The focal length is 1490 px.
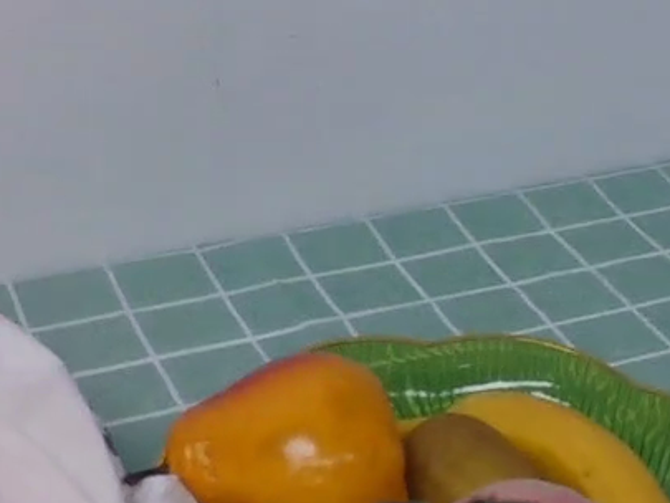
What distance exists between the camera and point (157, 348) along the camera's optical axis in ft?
2.279

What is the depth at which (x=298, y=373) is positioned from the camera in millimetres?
552

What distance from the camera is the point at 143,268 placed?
0.749 m

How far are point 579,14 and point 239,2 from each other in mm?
195

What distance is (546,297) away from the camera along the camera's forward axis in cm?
74.9

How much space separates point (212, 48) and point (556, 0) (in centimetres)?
18.9

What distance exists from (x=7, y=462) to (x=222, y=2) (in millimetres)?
258

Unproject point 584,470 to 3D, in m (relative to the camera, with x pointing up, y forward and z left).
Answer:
(-0.086, 0.582, -0.098)

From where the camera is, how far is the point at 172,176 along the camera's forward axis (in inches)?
29.28

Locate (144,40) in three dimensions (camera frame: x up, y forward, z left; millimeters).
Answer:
(98, 698, 88)

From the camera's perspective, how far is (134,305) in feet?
2.368

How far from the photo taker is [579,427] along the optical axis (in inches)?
23.73

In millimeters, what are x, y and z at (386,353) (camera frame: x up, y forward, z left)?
(-44, 643, -22)

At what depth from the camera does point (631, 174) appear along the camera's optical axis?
859 mm

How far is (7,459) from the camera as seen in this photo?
0.541 metres
